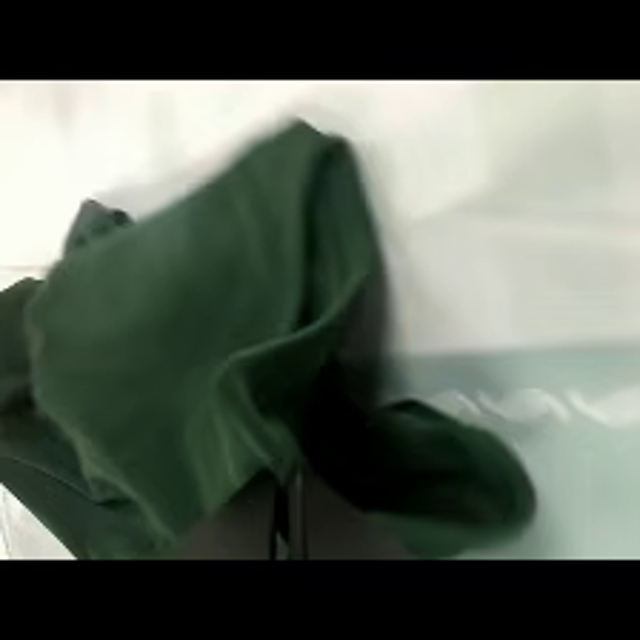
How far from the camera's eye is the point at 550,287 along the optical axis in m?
0.21

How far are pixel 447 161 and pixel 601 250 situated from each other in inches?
2.47

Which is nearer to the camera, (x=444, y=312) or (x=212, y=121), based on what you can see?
(x=444, y=312)

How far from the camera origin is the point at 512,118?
20.5 cm

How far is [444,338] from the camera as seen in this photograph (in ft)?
0.81

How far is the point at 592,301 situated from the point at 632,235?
22 millimetres

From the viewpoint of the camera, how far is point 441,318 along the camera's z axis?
24.6cm

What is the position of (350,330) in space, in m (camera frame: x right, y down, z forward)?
(0.031, -0.011, 0.281)

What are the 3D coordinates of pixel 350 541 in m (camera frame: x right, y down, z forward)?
(0.015, 0.039, 0.138)

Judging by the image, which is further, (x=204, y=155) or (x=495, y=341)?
(x=204, y=155)

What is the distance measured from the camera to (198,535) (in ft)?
0.46

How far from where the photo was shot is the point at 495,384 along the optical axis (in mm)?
232

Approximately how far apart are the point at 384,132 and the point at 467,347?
0.289 ft

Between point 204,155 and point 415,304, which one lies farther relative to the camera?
point 204,155

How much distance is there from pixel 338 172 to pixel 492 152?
0.248 ft

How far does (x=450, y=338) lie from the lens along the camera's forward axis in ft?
0.80

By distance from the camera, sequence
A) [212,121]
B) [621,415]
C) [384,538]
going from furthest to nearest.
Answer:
[212,121] > [621,415] > [384,538]

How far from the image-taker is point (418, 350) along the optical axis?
0.26 m

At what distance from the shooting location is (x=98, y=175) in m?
0.47

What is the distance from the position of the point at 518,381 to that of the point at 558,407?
1.6cm

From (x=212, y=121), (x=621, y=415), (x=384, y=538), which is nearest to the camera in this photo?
(x=384, y=538)

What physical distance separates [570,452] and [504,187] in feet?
0.29

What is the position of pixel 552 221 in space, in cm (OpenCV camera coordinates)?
(8.5, -4.1, 20.2)
